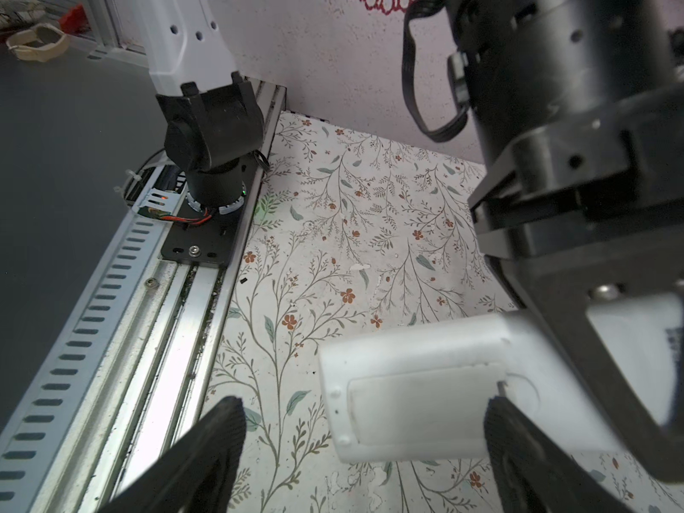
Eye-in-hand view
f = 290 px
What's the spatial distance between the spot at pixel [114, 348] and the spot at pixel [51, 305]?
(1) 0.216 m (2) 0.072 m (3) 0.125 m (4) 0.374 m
2
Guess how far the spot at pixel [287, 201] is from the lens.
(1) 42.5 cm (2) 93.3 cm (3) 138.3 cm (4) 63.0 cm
1
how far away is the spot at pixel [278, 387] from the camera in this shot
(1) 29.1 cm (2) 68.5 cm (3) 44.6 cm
1
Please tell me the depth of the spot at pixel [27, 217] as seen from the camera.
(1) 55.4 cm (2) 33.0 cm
2
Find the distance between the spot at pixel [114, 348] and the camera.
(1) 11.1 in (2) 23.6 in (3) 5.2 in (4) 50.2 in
1
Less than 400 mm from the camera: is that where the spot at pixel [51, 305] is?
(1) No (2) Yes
2
